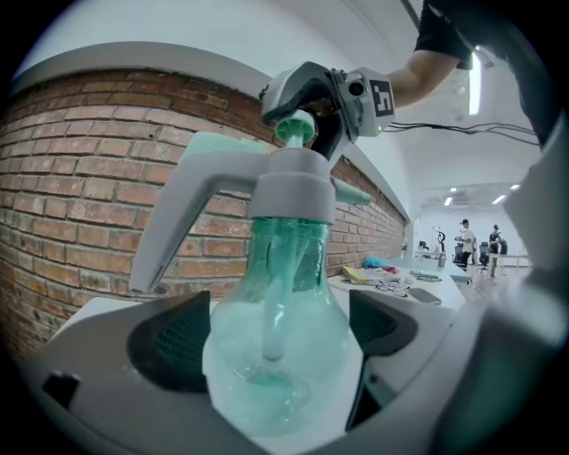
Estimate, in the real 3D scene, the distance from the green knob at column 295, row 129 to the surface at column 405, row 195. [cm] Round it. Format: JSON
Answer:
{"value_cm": 232}
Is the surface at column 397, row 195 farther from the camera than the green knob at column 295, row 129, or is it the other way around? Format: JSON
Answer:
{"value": "surface at column 397, row 195"}
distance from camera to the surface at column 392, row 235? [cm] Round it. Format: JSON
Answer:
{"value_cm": 149}
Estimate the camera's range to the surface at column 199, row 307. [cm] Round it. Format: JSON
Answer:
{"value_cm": 6}
